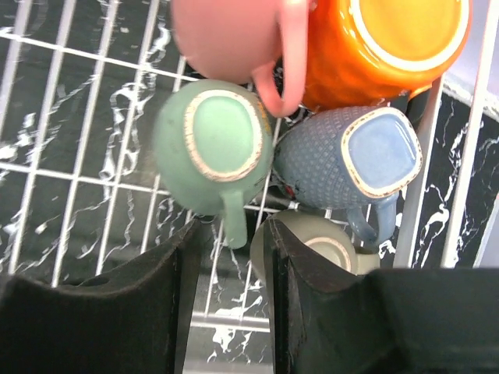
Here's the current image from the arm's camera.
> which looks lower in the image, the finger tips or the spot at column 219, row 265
the spot at column 219, row 265
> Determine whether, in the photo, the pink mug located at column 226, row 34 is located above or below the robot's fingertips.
above
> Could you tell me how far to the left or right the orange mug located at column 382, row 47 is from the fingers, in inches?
right 3.0
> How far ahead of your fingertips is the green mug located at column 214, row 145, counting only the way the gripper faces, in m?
0.039
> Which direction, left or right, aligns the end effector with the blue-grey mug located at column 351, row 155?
right
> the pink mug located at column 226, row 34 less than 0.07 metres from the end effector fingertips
no
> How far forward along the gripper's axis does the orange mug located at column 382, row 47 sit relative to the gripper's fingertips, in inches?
2.8
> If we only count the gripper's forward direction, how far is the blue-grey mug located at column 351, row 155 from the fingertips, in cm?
2.5
